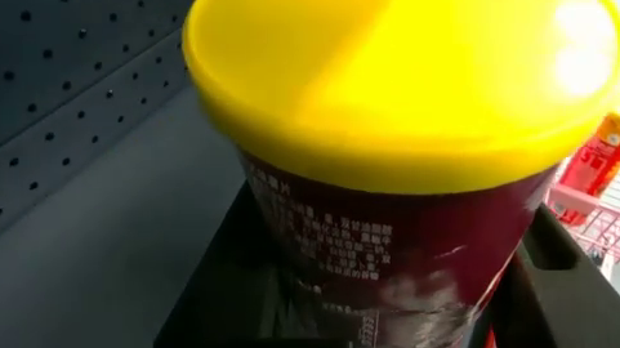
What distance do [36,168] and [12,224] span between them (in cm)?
3.9

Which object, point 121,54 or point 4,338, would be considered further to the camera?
point 121,54

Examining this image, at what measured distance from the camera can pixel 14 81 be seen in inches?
10.20

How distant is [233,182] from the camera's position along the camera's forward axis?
305mm

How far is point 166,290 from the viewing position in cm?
25.4

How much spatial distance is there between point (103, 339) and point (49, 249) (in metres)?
0.077

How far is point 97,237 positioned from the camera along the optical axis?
0.922ft

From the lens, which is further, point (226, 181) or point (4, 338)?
point (226, 181)

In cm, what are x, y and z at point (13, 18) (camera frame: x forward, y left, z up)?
(24.3, 16.3, 8.6)

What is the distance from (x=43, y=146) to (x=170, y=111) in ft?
0.325

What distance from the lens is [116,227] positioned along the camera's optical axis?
0.935 feet

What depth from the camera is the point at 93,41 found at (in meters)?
0.290

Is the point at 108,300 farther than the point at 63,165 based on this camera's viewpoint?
No

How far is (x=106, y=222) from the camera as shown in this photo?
28.8cm

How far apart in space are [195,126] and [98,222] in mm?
102

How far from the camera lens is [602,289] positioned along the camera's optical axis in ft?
0.236

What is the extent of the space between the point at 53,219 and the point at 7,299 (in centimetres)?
5.4

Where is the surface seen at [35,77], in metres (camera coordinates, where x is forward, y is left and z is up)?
(0.268, 0.166, 0.059)

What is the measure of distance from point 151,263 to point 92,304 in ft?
0.120

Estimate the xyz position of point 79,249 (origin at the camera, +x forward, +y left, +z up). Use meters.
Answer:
(0.276, 0.143, -0.047)

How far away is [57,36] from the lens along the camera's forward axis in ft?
0.878
